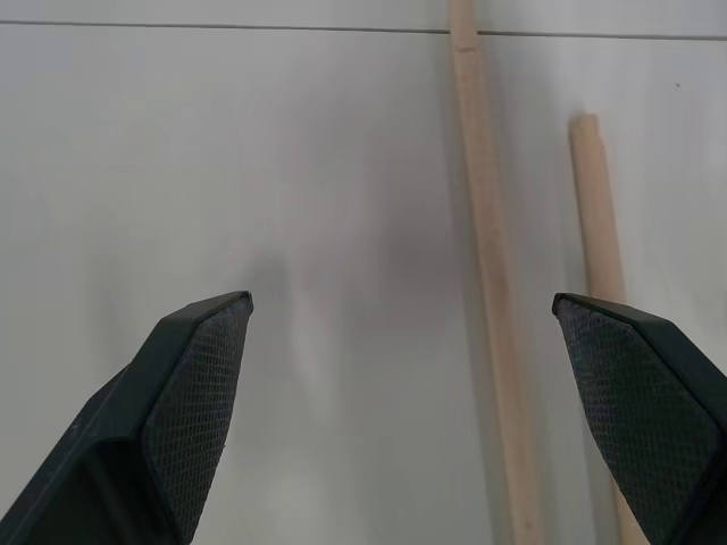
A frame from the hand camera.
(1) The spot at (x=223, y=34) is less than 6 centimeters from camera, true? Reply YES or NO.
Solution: NO
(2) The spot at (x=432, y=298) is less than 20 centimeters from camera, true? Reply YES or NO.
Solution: YES
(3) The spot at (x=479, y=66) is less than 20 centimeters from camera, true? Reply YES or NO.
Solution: YES
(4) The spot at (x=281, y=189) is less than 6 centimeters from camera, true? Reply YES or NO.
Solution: NO
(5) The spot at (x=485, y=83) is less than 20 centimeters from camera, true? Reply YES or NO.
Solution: YES
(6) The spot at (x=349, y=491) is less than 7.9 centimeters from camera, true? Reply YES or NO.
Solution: NO
